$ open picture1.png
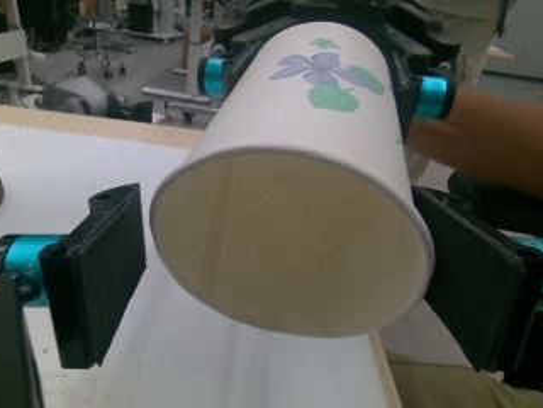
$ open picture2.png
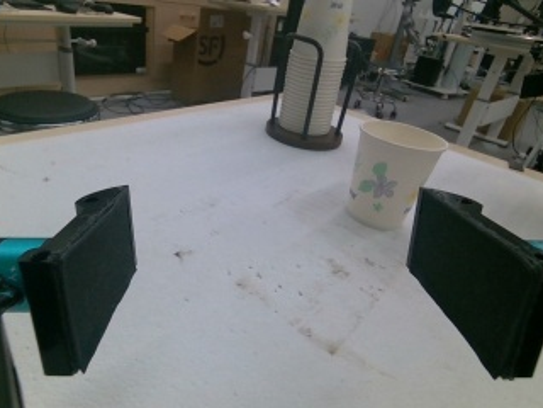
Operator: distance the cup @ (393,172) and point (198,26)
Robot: 2527 millimeters
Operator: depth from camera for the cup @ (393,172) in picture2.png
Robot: 310 millimeters
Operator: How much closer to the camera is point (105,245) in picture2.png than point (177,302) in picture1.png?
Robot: 166 millimeters
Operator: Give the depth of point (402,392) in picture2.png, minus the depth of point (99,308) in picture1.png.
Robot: 120 millimeters
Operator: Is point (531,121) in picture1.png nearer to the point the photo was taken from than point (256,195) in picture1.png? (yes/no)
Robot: no
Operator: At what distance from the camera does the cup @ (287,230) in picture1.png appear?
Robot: 86 millimeters
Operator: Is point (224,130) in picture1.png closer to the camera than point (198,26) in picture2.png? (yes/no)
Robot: yes
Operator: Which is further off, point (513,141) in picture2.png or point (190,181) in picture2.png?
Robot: point (513,141) in picture2.png
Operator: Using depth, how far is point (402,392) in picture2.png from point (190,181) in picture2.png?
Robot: 248 millimeters
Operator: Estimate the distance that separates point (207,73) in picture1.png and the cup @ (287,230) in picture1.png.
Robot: 93 millimeters
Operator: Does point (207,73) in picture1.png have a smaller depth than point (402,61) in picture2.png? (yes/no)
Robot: yes
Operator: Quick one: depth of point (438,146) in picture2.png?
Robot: 331 millimeters
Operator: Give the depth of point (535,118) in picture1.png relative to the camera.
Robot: 307 millimeters
